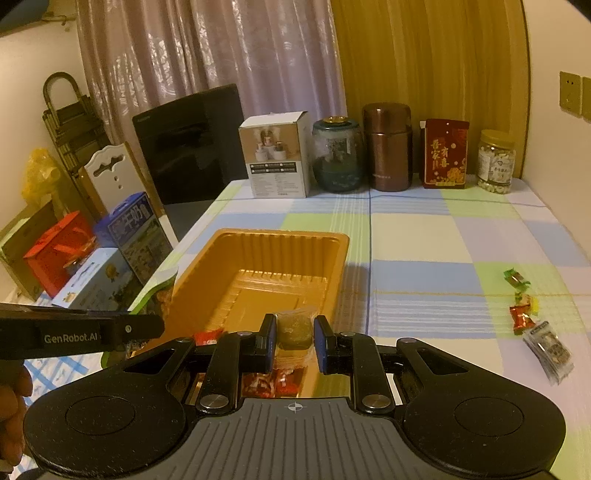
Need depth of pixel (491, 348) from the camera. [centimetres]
about 26 centimetres
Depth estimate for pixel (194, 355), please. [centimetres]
about 8 centimetres
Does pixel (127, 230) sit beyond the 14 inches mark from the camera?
yes
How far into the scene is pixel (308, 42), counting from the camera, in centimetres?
about 111 centimetres
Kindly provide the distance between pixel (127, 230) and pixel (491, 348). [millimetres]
about 981 millimetres
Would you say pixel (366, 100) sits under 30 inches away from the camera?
yes
